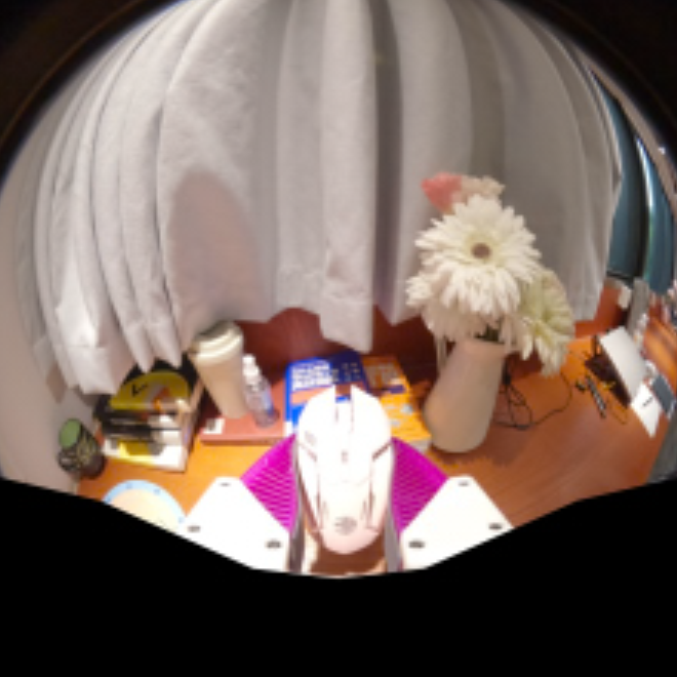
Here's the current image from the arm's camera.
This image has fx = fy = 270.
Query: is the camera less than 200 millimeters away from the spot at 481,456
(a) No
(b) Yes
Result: a
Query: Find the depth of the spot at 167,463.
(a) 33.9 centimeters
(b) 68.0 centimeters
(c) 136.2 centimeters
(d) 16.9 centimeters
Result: a
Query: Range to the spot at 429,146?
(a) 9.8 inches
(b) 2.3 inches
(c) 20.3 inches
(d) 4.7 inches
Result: a
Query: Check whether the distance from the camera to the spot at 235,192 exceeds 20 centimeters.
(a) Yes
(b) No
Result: a
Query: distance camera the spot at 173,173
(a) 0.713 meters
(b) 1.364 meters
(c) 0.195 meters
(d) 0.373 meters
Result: c
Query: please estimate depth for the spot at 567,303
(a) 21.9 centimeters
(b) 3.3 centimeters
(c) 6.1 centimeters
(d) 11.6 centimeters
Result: a
